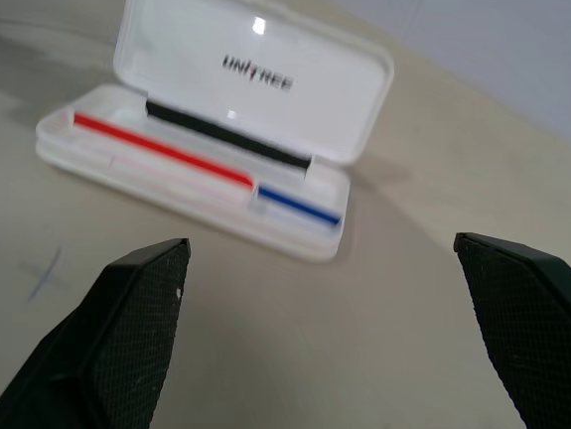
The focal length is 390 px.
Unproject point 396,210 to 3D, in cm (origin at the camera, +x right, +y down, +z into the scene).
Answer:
(9.3, -0.4, 32.5)

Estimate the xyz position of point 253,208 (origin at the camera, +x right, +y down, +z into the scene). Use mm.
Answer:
(-22, -4, 269)

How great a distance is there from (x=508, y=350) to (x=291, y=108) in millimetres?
255

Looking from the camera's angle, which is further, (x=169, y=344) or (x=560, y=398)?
(x=169, y=344)

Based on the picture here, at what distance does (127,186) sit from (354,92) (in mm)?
174

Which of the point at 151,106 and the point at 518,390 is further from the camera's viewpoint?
the point at 151,106

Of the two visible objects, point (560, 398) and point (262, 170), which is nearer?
point (560, 398)

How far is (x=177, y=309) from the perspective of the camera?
3.67 inches

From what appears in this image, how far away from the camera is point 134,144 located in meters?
0.275

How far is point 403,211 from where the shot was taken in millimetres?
328

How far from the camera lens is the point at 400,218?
1.041 feet

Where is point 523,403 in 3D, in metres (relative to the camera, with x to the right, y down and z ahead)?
(0.045, 0.036, 0.072)

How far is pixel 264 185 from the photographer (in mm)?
285

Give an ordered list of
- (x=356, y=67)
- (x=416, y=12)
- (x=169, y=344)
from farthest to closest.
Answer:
(x=416, y=12) → (x=356, y=67) → (x=169, y=344)

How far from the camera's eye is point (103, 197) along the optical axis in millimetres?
240

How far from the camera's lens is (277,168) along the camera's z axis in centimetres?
31.5

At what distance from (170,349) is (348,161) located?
247 mm

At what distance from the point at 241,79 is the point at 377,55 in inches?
4.05

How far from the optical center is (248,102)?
305 mm

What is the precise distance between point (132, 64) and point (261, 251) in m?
0.176

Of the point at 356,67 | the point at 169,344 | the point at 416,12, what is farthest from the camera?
the point at 416,12

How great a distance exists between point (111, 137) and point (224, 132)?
0.083 metres

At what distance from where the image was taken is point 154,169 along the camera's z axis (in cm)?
26.4
